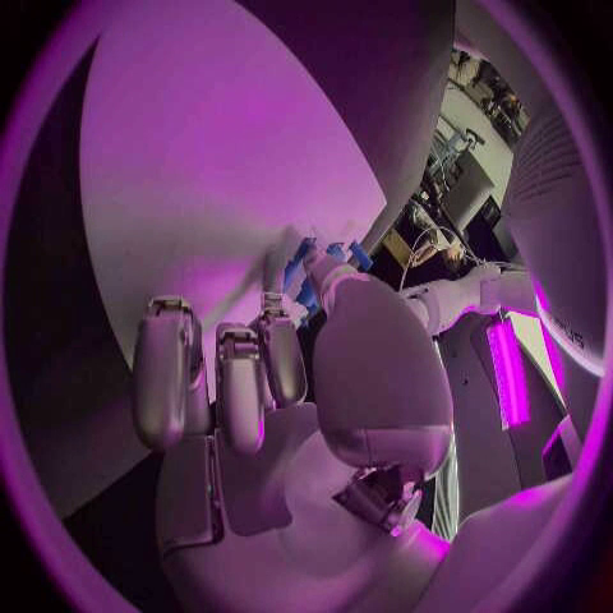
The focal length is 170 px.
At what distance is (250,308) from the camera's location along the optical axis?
0.155 meters

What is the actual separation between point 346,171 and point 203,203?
113 millimetres

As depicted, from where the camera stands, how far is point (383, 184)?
8.29 inches

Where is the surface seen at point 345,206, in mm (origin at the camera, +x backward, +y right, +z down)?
(-164, 45, -84)

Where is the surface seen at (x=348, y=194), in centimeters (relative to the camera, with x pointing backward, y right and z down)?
(-15.1, 4.5, -8.7)

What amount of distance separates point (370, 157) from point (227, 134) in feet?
0.467

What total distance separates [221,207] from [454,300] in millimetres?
533

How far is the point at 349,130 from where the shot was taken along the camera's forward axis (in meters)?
0.089

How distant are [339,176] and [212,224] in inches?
3.95

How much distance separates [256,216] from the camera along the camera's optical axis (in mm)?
86

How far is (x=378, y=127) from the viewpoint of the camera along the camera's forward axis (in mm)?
106

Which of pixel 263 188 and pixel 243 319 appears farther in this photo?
pixel 243 319

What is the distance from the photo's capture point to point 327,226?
16.5 cm

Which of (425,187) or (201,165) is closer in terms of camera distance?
(201,165)

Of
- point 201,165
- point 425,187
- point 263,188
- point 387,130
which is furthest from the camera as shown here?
point 425,187

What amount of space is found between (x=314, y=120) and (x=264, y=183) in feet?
0.121

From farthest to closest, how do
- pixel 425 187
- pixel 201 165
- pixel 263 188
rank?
pixel 425 187, pixel 263 188, pixel 201 165

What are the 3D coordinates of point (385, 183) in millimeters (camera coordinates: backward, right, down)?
(-213, 123, -146)

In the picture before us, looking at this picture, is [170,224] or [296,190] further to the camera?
[296,190]

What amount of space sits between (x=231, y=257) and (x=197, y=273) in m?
0.022

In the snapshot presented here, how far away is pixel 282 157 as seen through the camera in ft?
0.235

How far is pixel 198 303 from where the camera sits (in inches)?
3.67

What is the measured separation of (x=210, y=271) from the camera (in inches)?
3.35
